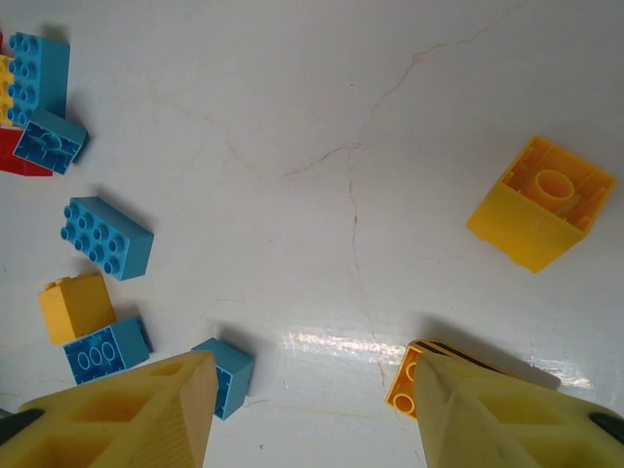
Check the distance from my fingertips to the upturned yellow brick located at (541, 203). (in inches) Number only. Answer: 3.8
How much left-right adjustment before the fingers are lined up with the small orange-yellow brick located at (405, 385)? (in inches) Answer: right 1.6
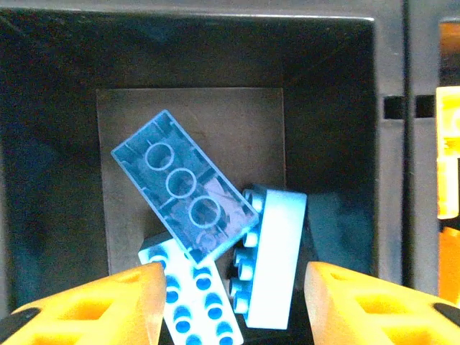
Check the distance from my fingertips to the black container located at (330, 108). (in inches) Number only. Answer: 2.9
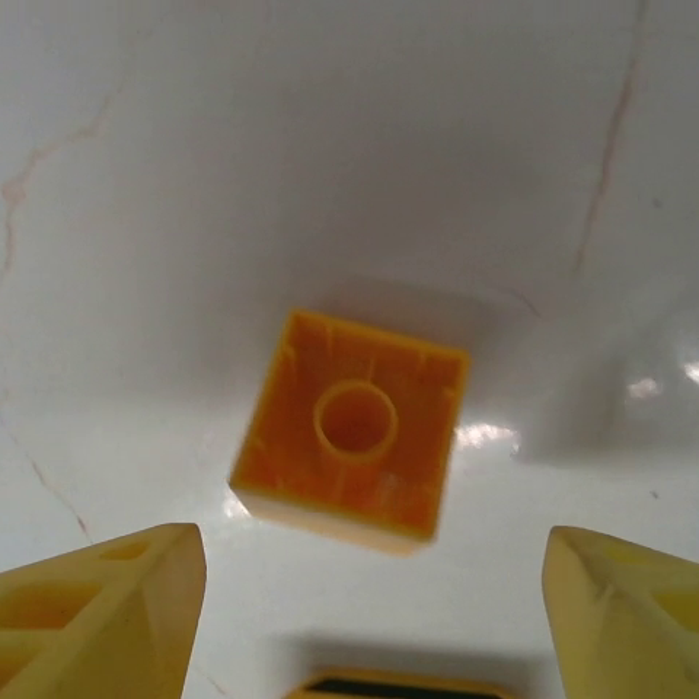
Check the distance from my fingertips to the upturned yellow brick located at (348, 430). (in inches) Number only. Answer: 0.8
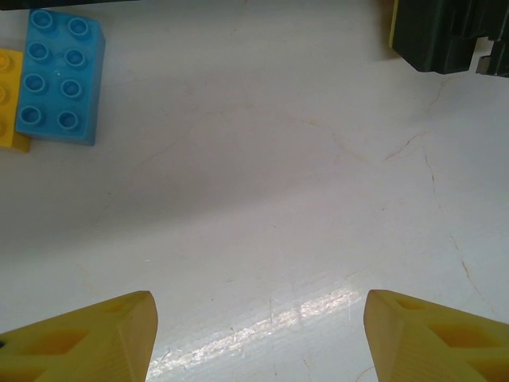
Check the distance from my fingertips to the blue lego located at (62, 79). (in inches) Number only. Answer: 5.9
